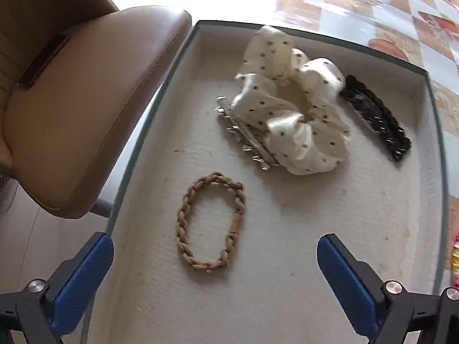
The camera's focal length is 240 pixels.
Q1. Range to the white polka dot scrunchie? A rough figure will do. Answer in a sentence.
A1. In camera coordinates, the white polka dot scrunchie has a depth of 15 cm.

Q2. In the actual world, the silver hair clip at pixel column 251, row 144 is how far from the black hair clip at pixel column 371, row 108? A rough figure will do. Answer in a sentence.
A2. The distance separating the silver hair clip at pixel column 251, row 144 and the black hair clip at pixel column 371, row 108 is roughly 10 cm.

